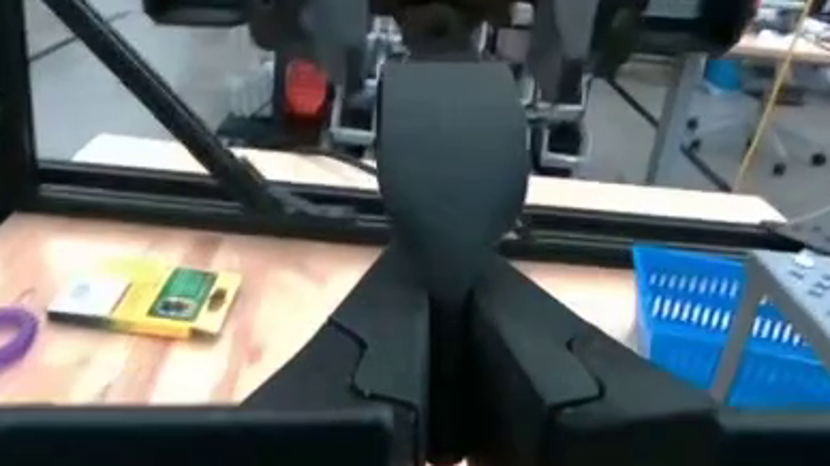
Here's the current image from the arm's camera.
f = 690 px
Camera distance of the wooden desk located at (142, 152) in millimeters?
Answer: Approximately 712 millimeters.
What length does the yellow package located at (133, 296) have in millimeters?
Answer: Approximately 116 millimeters.
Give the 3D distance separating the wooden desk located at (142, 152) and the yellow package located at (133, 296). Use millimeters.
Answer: Approximately 257 millimeters.
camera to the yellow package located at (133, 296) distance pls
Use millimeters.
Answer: Approximately 483 millimeters.
